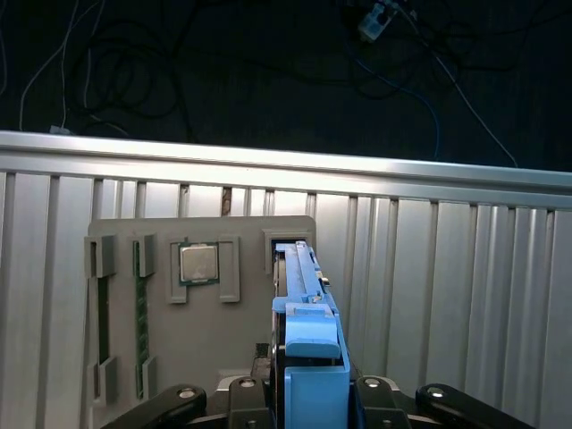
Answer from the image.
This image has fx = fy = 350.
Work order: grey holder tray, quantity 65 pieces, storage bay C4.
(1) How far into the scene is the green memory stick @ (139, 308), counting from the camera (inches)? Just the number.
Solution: 12.3
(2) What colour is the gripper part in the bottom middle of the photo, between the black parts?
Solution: Light blue
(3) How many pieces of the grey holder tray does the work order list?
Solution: The work order lists 65 pieces.
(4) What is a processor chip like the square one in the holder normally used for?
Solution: It carries out the instructions and calculations that make a computer work.
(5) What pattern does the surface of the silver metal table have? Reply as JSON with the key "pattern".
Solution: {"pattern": "parallel ridges and grooves"}
